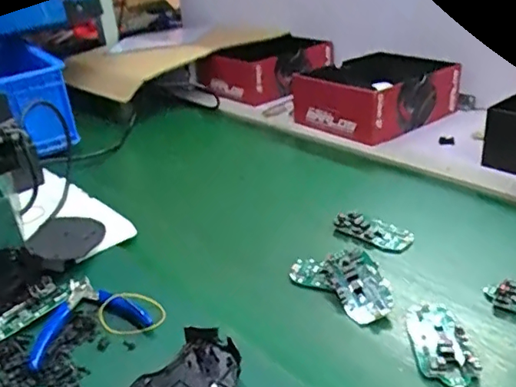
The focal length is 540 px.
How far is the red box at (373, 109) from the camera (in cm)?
97.2
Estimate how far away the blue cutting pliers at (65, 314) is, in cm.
53.0
